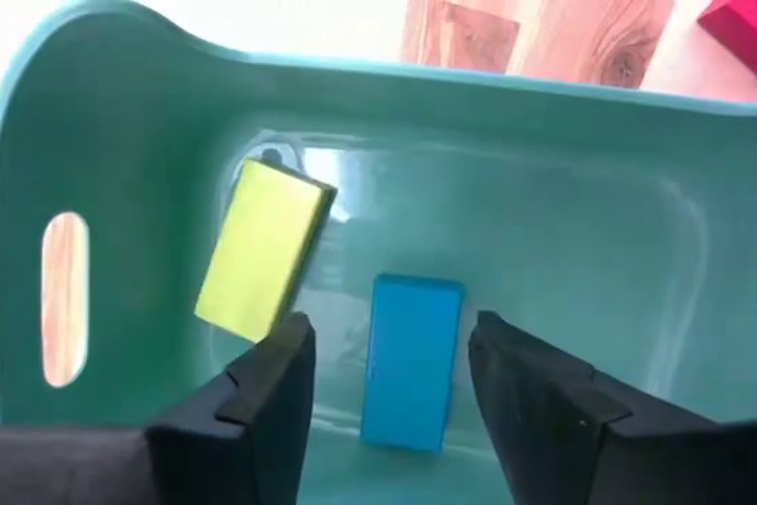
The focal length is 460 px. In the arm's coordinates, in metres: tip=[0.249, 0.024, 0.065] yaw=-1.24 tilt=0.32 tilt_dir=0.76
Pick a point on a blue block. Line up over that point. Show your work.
Blue block: at (415, 323)
Where the gripper would land: (397, 306)
Offset right in the image ≈ 0.006 m
Offset up in the image ≈ -0.005 m
Image right, in the arm's axes = (cos(yaw), sin(yaw)) = (cos(-1.24), sin(-1.24)) = (0.325, -0.946)
Image up, in the arm's axes = (-sin(yaw), cos(yaw)) = (0.946, 0.325)
Move = offset right × image right + offset up × image up = 0.006 × (0.325, -0.946) + (-0.005) × (0.946, 0.325) = (-0.003, -0.007) m
New position = tip + move = (0.249, 0.024) + (-0.003, -0.007) = (0.246, 0.017) m
Distance to move = √((-0.003)² + (-0.007)²) = 0.008 m
Already lined up (within 0.02 m)? 0.008 < 0.02, so yes
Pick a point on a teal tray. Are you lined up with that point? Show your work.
Teal tray: at (589, 198)
Where the gripper would land: (397, 306)
Offset right in the image ≈ 0.065 m
Offset up in the image ≈ 0.036 m
Image right, in the arm's axes = (cos(yaw), sin(yaw)) = (cos(-1.24), sin(-1.24)) = (0.325, -0.946)
Image up, in the arm's axes = (-sin(yaw), cos(yaw)) = (0.946, 0.325)
Move = offset right × image right + offset up × image up = 0.065 × (0.325, -0.946) + 0.036 × (0.946, 0.325) = (0.055, -0.050) m
New position = tip + move = (0.249, 0.024) + (0.055, -0.050) = (0.304, -0.026) m
Distance to move = √(0.055² + (-0.050)²) = 0.074 m
Lined up (within 0.02 m)? 0.074 ≥ 0.02, so no
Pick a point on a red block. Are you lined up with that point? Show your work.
Red block: at (752, 23)
Where the gripper would land: (397, 306)
Offset right in the image ≈ 0.103 m
Offset up in the image ≈ 0.085 m
Image right, in the arm's axes = (cos(yaw), sin(yaw)) = (cos(-1.24), sin(-1.24)) = (0.325, -0.946)
Image up, in the arm's axes = (-sin(yaw), cos(yaw)) = (0.946, 0.325)
Move = offset right × image right + offset up × image up = 0.103 × (0.325, -0.946) + 0.085 × (0.946, 0.325) = (0.114, -0.070) m
New position = tip + move = (0.249, 0.024) + (0.114, -0.070) = (0.363, -0.046) m
Distance to move = √(0.114² + (-0.070)²) = 0.134 m
Lined up (within 0.02 m)? 0.134 ≥ 0.02, so no
